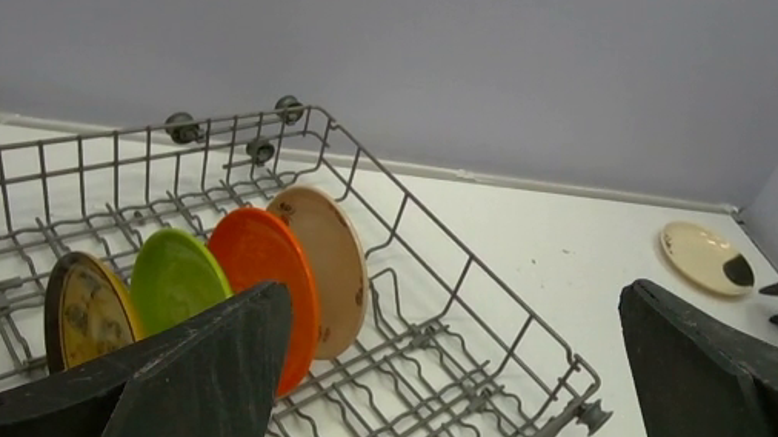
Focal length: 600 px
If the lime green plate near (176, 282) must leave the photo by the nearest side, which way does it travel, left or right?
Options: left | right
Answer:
left
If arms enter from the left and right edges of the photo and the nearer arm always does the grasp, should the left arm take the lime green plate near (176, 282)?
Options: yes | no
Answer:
yes
